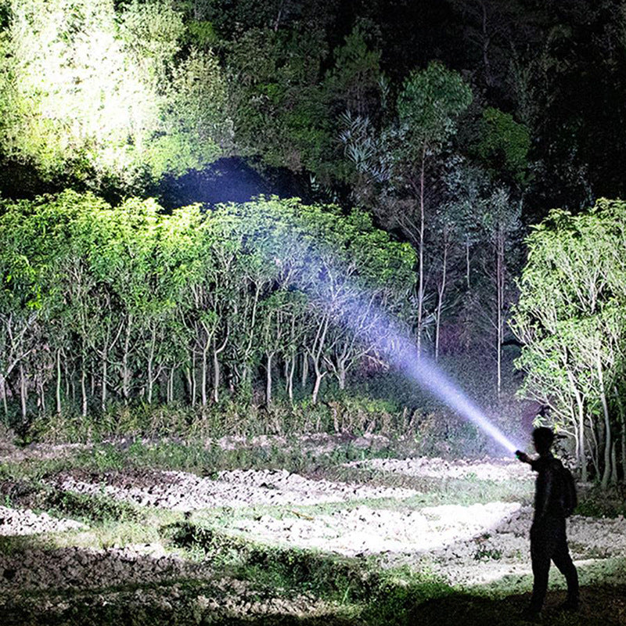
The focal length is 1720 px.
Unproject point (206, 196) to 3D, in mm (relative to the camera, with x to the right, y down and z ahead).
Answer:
(-3493, -3828, 56562)

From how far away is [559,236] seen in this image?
30.7 metres

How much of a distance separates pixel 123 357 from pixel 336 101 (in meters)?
28.2

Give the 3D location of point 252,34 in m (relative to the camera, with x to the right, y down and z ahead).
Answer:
(-2.28, -10.46, 64.56)

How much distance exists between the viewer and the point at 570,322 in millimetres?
29734

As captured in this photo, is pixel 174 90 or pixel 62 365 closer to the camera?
pixel 62 365

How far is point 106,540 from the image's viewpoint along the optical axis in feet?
69.4

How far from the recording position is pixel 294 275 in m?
43.4

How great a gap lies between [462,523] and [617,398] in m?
6.64

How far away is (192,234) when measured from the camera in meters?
39.1

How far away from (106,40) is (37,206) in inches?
689

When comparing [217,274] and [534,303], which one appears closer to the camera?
[534,303]

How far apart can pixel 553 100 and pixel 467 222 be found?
21.2 meters

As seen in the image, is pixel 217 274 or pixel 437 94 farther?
pixel 437 94

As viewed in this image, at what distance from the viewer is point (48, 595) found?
53.0 feet

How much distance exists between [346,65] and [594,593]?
5216 centimetres

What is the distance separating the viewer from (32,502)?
25.7 m

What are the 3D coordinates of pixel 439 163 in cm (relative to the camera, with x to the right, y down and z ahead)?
(412, -486, 5600)

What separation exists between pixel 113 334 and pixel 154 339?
53.4 inches

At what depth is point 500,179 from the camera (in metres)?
64.1

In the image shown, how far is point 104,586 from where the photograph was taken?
17.0m

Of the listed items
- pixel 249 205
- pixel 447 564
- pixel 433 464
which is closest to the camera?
pixel 447 564

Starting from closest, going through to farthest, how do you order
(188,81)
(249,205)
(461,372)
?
(249,205) → (461,372) → (188,81)
